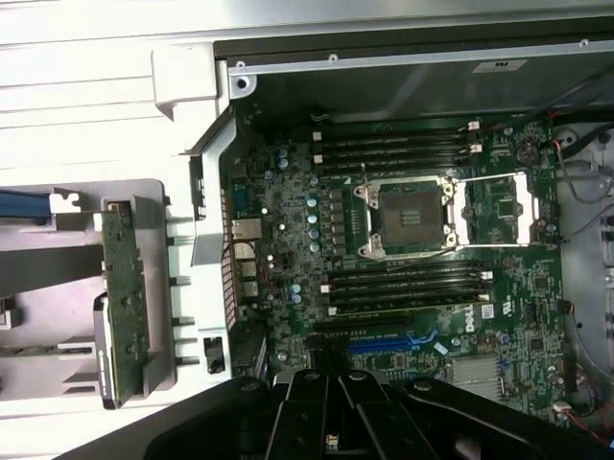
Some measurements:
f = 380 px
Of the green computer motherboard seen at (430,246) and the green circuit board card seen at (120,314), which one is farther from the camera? That's the green computer motherboard.
